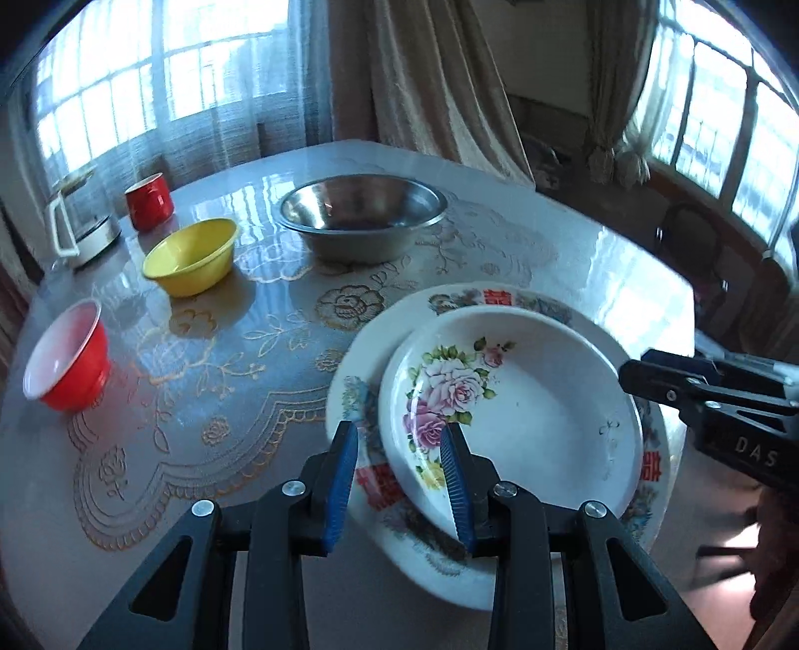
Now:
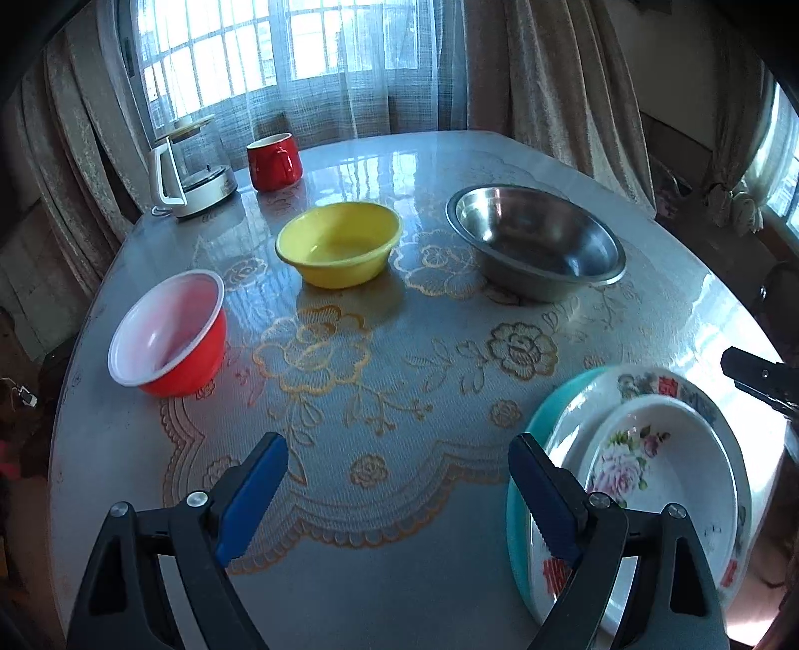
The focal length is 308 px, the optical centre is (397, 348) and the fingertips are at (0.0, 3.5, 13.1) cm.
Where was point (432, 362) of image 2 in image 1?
[266, 333]
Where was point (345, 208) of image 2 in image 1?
[198, 227]
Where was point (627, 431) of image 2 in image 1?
[455, 345]
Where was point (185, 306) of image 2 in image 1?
[76, 333]
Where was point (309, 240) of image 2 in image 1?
[168, 258]
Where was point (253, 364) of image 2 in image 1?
[131, 369]
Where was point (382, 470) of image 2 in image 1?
[225, 427]
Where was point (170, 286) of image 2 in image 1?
[65, 319]
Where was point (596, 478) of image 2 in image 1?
[422, 393]
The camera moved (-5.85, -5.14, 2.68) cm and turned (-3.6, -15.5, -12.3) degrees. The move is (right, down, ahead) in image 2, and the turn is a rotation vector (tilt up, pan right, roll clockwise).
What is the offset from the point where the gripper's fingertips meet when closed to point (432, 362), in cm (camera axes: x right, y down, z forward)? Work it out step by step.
Match in image 1: (266, 333)
Lens distortion: too large to triangulate
Depth ~ 21.5 cm
Right of the camera = (x - centre x) * depth / focal length = (432 - 397) * 21.5 / 308 = 2.4 cm
Down from the camera = (y - centre y) * depth / focal length = (362 - 348) * 21.5 / 308 = 1.0 cm
Offset = (right, down, depth) - fingertips = (2.4, 1.0, 21.5) - (0.0, 3.5, 13.1) = (2.4, -2.5, 8.4) cm
If I closed now, would that point be between the fingertips? no
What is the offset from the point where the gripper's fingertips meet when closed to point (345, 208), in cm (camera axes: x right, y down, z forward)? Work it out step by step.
Match in image 1: (198, 227)
Lens distortion: too large to triangulate
Depth ~ 29.3 cm
Right of the camera ~ -5.3 cm
Down from the camera ~ -14.6 cm
Offset = (right, down, depth) - fingertips = (-5.3, -14.6, 29.3) - (0.0, 3.5, 13.1) = (-5.3, -18.1, 16.2) cm
If I closed now, would that point be between the fingertips? no
